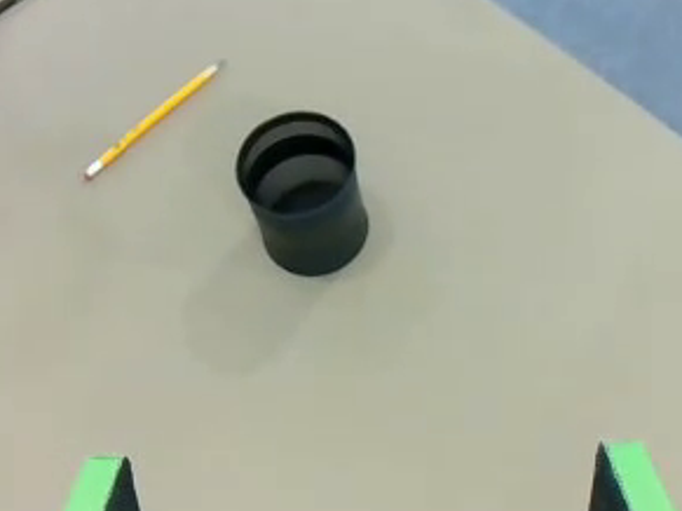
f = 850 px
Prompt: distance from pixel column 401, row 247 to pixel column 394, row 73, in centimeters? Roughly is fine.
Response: 16 cm or so.

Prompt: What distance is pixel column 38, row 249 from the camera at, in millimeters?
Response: Maybe 677 mm.

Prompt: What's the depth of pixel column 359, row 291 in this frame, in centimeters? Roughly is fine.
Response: I'd say 63 cm.

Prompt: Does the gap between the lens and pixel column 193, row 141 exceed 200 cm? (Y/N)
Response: N

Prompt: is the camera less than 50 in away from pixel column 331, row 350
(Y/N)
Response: Y

